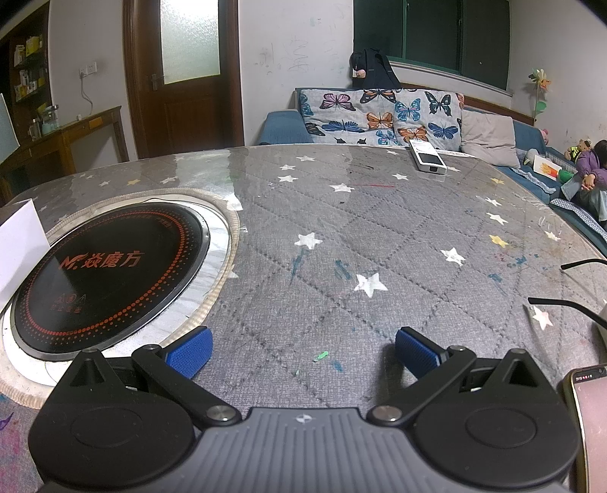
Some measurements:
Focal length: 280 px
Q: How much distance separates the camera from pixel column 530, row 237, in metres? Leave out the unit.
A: 0.247
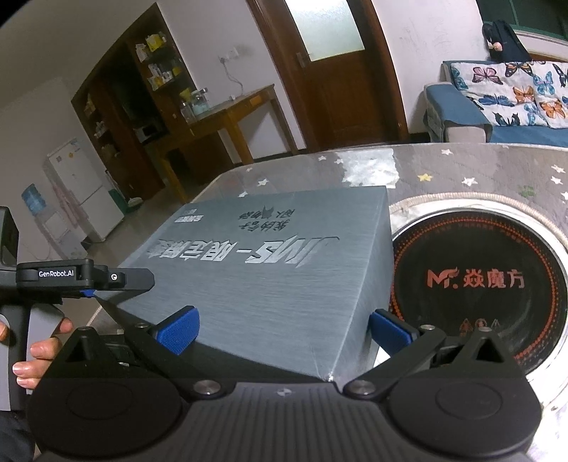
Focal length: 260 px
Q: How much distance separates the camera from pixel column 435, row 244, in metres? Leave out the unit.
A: 0.270
